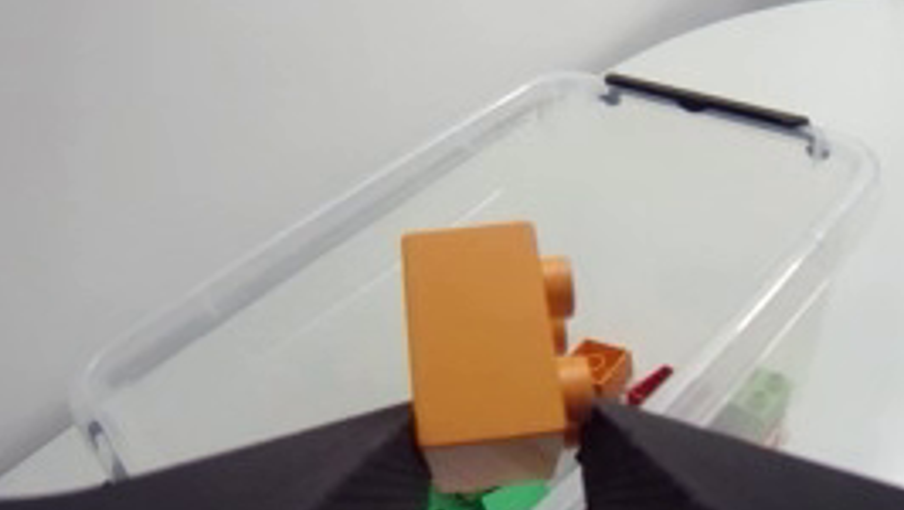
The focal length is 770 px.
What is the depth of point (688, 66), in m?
0.794
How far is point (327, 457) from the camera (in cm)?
7.1
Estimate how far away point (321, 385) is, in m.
0.330
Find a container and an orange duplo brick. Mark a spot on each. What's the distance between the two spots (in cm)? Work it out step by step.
Container: pixel (698, 205), depth ≈ 35.6 cm
Orange duplo brick: pixel (504, 392), depth ≈ 9.3 cm
Gap in the image plane ≈ 9.5 cm
Depth gap = 35.6 − 9.3 = 26.3 cm
Straight-line distance = √(gap in the image plane² + depth gap²) = √(9.5² + 26.3²) = 28.0 cm
